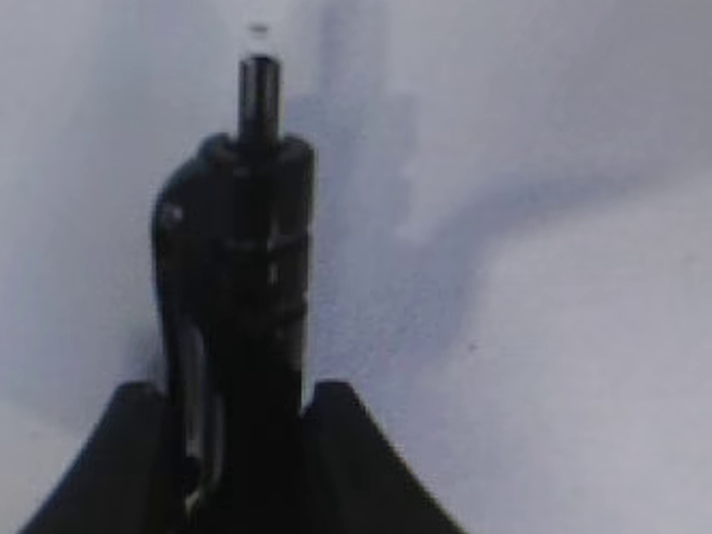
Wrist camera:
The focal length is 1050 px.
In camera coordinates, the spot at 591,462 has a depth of 14.6 centimeters.
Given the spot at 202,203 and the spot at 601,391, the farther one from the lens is the spot at 601,391.
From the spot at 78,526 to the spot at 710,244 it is 8.5 centimeters.
